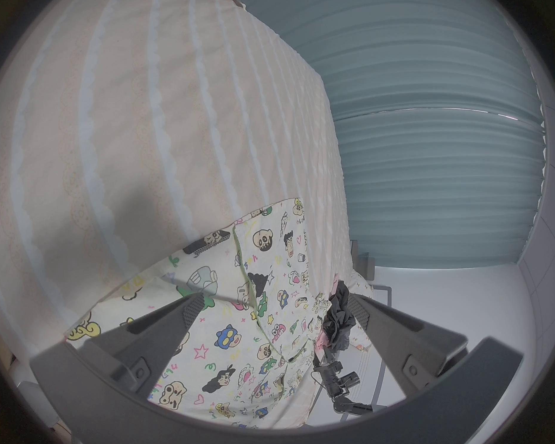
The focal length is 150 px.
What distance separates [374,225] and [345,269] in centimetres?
68.9

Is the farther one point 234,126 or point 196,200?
point 234,126

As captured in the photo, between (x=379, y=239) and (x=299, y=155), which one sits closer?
(x=299, y=155)

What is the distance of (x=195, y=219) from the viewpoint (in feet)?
0.551

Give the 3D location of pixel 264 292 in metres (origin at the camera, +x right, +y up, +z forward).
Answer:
(-0.024, -0.129, 0.266)

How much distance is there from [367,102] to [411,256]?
1.649m

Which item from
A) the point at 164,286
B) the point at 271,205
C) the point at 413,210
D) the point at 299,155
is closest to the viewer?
the point at 164,286

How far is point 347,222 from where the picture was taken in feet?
3.793

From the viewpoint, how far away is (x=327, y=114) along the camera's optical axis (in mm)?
773

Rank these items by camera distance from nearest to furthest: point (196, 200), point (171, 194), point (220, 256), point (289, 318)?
point (171, 194) < point (196, 200) < point (220, 256) < point (289, 318)

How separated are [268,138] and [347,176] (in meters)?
1.212

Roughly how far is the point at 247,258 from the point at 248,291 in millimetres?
59

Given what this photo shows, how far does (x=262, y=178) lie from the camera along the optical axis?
0.274m

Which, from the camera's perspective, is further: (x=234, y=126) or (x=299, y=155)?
(x=299, y=155)

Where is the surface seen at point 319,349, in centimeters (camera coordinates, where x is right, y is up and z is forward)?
(19.5, -59.3, 57.6)

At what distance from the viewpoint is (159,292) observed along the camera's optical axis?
0.118m

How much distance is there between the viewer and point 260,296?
0.786ft

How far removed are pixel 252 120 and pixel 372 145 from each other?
1.209 meters

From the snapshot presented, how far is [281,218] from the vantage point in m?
0.313

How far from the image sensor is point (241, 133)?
0.749 ft

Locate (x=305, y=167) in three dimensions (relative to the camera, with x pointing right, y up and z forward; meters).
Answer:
(0.084, 0.164, 0.445)

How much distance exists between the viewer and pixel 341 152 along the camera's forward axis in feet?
3.887

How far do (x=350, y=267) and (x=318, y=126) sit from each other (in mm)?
1151
